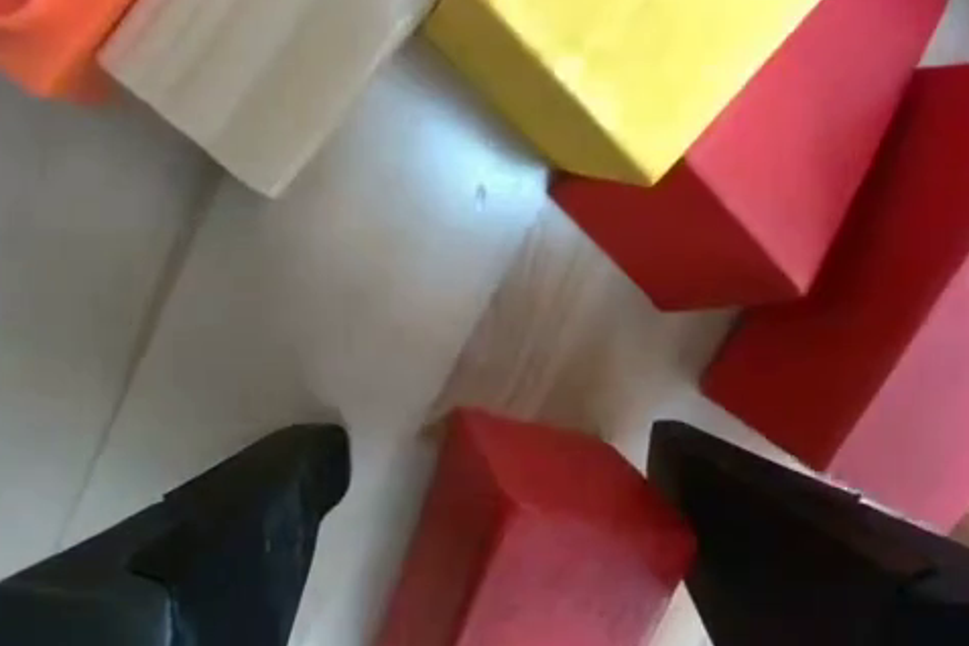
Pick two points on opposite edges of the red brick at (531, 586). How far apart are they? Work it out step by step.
Physical span ≈ 3.7 cm
Endpoints: (413, 545), (655, 629)
Span in the image = √((655 − 413)² + (629 − 545)²) = 256 px
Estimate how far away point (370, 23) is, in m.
0.071
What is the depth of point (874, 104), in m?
0.087
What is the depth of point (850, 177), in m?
0.087
